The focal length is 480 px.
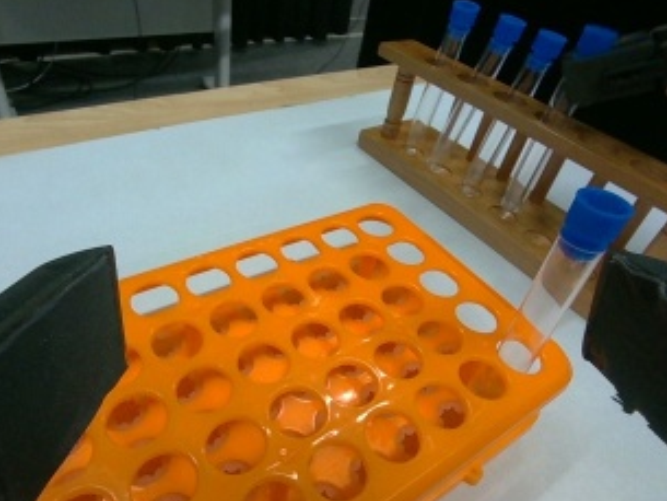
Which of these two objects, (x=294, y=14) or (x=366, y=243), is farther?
(x=294, y=14)

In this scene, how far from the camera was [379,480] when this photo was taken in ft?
0.47

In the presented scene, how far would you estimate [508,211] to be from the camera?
33.2 cm

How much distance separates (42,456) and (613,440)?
241mm

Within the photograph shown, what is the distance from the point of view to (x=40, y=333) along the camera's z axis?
0.06 metres

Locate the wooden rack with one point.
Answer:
(543,149)

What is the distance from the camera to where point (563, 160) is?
0.32m

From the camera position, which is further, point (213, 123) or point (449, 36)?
point (213, 123)

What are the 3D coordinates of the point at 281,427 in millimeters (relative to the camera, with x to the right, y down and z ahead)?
(-17, 57, 152)

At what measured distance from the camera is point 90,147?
1.104 ft

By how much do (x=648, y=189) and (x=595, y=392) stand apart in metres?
0.10

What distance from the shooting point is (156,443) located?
139 millimetres

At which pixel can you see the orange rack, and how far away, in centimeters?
(326, 355), 18.0 centimeters

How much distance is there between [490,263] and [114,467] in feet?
0.81

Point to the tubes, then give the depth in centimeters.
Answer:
[477,138], 36.6 centimeters

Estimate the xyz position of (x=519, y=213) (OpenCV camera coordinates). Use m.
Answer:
(0.127, -0.026, 0.333)

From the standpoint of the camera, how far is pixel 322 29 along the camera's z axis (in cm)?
247.4

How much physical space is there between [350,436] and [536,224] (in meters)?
0.23

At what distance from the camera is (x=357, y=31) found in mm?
2635

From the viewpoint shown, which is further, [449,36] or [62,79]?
[62,79]
